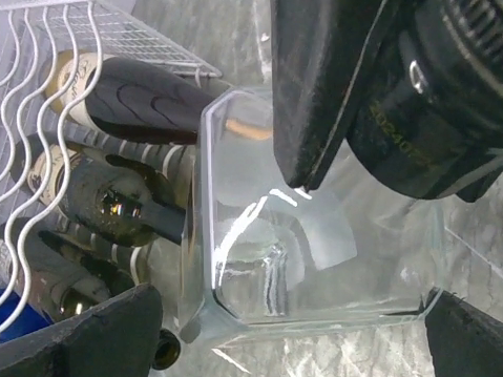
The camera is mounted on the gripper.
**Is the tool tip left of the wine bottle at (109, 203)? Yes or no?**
no

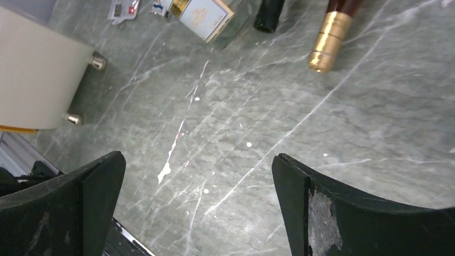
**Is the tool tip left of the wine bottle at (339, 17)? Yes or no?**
yes

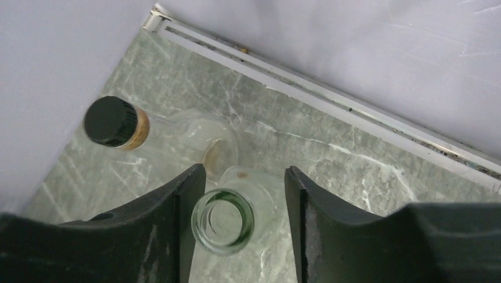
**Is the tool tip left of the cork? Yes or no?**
no

